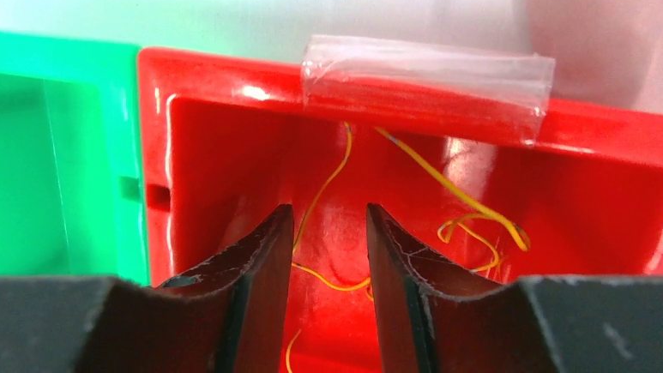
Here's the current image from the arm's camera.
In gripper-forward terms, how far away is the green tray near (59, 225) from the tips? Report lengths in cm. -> 2.0 centimetres.
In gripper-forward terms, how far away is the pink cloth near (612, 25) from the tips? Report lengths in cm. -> 3.8 centimetres.
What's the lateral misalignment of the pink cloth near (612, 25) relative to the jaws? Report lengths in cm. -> Right 9.9 centimetres.
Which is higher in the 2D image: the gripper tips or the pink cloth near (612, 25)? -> The pink cloth near (612, 25).
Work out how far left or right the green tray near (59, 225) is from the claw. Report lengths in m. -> Left 0.146 metres.
